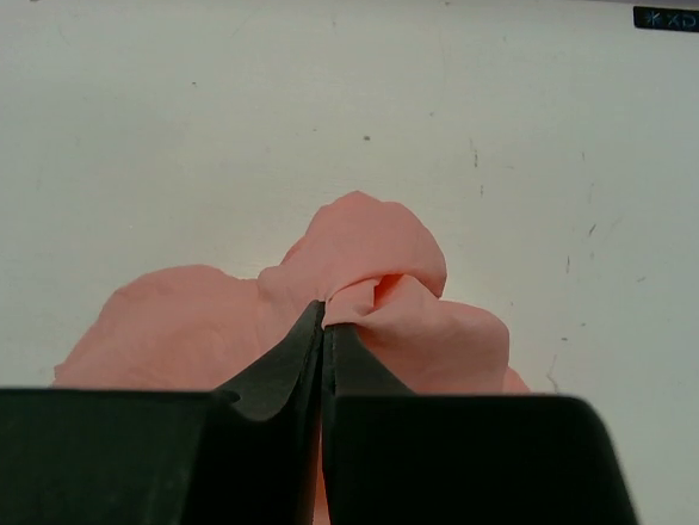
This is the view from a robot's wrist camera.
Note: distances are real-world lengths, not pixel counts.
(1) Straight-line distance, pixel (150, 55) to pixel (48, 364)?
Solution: The distance of pixel (150, 55) from pixel (48, 364) is about 356 millimetres.
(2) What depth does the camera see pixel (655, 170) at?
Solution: The camera sees pixel (655, 170) at a depth of 452 millimetres.
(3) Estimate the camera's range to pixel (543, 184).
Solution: Measured from the camera, pixel (543, 184) is 453 millimetres away.
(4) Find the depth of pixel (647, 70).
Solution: Pixel (647, 70) appears at a camera distance of 494 millimetres.
